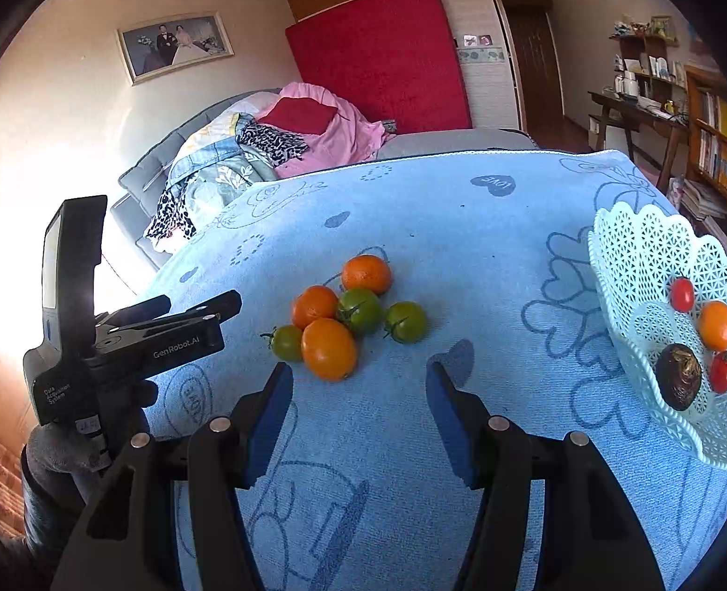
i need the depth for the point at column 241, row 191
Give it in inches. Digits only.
38.2
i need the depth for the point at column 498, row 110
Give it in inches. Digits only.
95.5
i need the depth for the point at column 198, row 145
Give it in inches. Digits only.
41.9
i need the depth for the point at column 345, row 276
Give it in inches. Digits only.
9.0
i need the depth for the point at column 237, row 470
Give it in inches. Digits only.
2.4
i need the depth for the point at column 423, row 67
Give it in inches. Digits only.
85.0
